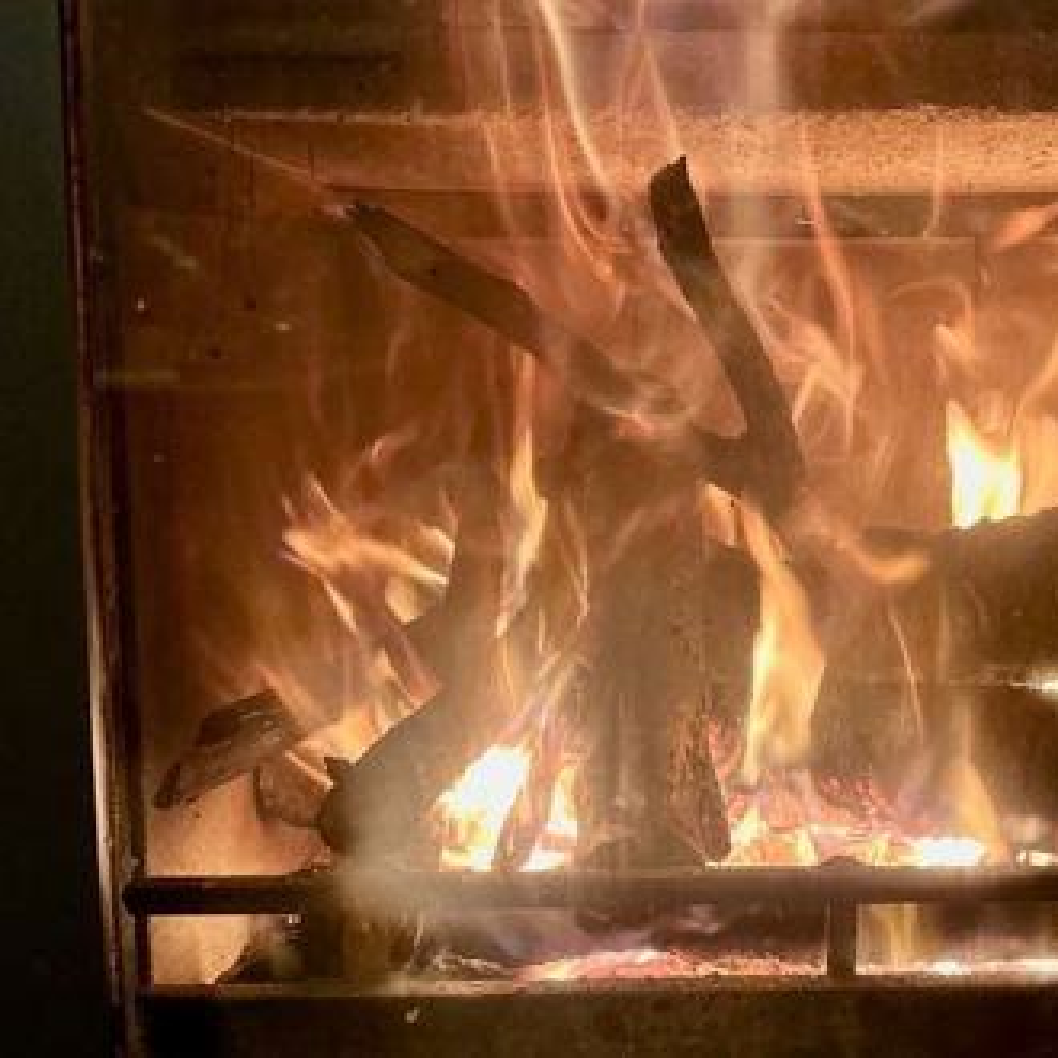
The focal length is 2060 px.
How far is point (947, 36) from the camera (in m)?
0.61
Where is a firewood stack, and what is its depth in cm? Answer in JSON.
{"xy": [880, 633], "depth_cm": 64.7}
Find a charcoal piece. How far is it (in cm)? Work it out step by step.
Location: (729, 344)
Edges: (665, 168), (790, 504)
Size in pixels = √((790 - 665)² + (504 - 168)²) = 358 px
True size ≈ 11.0 cm
Distance from the camera = focal length · true size / size in pixels = 2060 · 11.0 / 358 = 63.3 cm
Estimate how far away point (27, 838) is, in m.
0.56
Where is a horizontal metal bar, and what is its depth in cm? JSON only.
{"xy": [767, 883], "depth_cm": 56.9}
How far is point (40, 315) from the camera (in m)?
0.56
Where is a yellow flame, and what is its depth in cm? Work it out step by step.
Location: (780, 658)
Edges: (751, 508), (780, 767)
Size in pixels = √((780 - 751)² + (767 - 508)²) = 261 px
True size ≈ 8.3 cm
Distance from the camera = focal length · true size / size in pixels = 2060 · 8.3 / 261 = 65.5 cm
